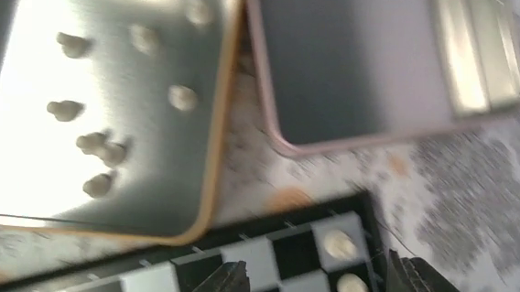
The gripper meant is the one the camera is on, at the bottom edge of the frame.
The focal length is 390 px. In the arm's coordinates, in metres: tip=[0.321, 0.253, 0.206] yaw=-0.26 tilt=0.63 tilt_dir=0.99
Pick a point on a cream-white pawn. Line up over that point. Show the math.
Cream-white pawn: pixel (65, 110)
Going straight down, the gripper lands at: (271, 232)
Offset right in the picture ≈ -0.139 m
Offset up in the picture ≈ 0.082 m
Picture right, in the arm's axes = (cos(yaw), sin(yaw)) = (cos(-0.26), sin(-0.26)) = (0.966, -0.257)
Picture up, in the arm's axes = (-sin(yaw), cos(yaw)) = (0.257, 0.966)
Move = offset right × picture right + offset up × picture up = -0.139 × (0.966, -0.257) + 0.082 × (0.257, 0.966) = (-0.113, 0.115) m
Target = tip + move = (0.321, 0.253) + (-0.113, 0.115) = (0.208, 0.368) m
Length of the move = √((-0.113)² + 0.115²) = 0.161 m
Lined up before moving (within 0.02 m)? 0.161 ≥ 0.02, so no
